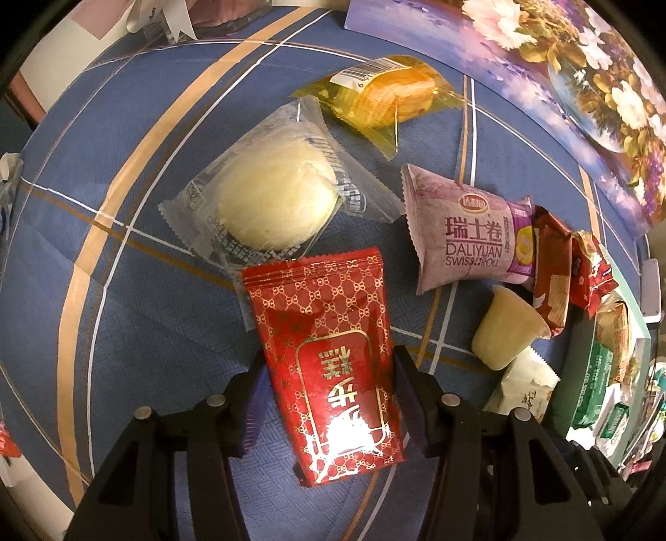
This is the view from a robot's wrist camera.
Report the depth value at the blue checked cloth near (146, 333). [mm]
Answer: 115 mm.
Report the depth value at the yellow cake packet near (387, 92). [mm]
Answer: 115 mm.
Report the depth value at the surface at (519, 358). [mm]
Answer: 121 mm.
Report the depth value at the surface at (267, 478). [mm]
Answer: 109 mm.
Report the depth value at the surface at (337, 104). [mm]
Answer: 123 mm.
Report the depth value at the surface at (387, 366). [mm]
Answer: 108 mm.
